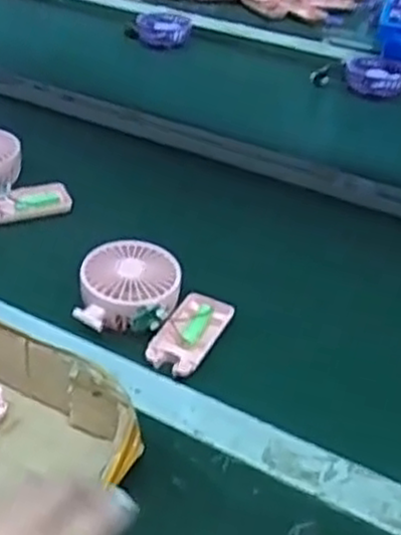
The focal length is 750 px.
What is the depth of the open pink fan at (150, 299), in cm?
65.1
